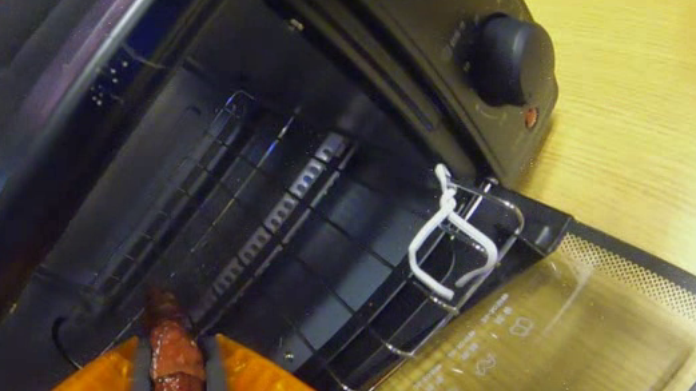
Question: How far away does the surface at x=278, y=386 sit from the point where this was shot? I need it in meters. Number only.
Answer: 0.107

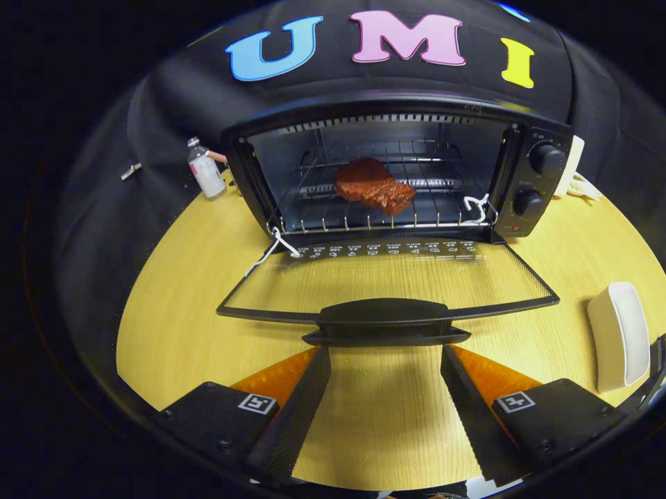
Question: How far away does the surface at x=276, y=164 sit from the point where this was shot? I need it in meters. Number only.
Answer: 0.232

